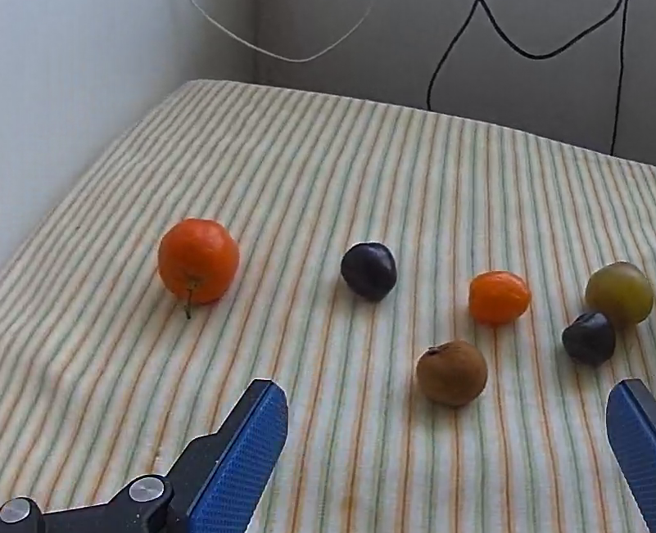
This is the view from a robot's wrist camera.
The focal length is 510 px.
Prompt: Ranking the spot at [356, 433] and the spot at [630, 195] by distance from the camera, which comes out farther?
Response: The spot at [630, 195].

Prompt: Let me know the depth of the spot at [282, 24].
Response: Approximately 50.7 centimetres.

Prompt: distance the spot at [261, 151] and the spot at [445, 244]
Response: Approximately 13.1 centimetres.

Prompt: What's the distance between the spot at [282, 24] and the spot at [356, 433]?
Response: Approximately 46.6 centimetres.

